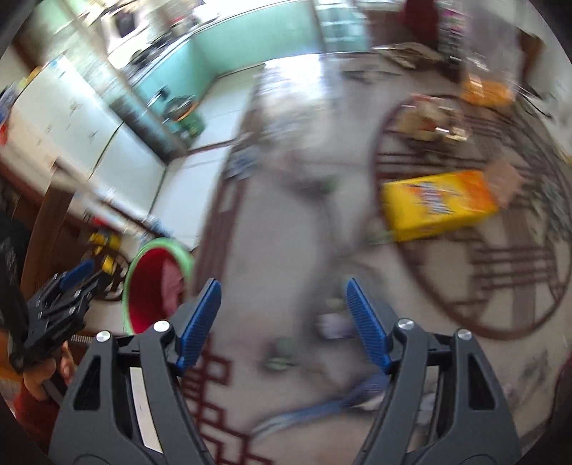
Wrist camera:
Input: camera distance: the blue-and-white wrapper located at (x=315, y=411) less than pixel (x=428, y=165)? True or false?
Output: True.
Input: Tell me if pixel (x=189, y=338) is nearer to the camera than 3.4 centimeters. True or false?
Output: False.
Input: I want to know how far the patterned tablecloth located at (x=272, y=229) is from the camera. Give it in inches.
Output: Close to 10.8 inches.
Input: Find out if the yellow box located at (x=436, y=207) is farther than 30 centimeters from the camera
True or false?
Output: False.
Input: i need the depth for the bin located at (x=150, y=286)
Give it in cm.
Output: It's 48.3 centimeters away.
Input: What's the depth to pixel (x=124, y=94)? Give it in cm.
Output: Roughly 105.2 centimeters from the viewpoint.
